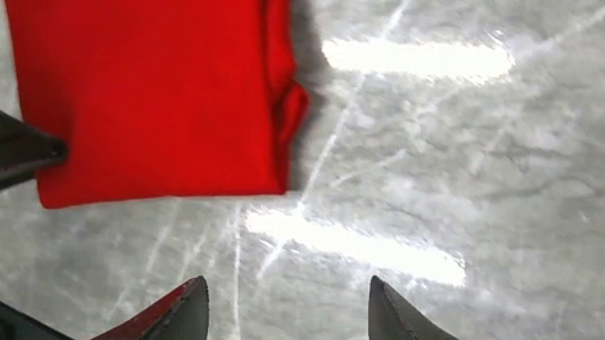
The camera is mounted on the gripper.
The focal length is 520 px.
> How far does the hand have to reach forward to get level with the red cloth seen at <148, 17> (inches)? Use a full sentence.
In the pointing direction, the distance still to close between the jaws and the red cloth seen at <148, 17> is 9 inches.
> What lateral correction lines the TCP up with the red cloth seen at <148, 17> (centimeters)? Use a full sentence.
The side-to-side move that centers the gripper on the red cloth seen at <148, 17> is 9 centimeters to the left.
